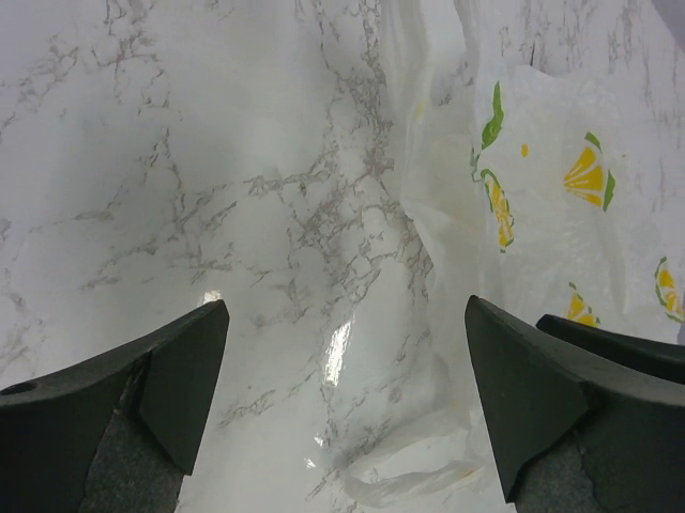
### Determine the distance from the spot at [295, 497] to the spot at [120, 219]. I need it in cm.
21.4

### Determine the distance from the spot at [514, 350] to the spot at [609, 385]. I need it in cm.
3.0

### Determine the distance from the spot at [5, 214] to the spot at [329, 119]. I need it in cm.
18.5

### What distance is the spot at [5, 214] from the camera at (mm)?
188

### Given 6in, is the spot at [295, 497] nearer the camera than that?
nope

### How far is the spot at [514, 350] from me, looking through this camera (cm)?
10.8

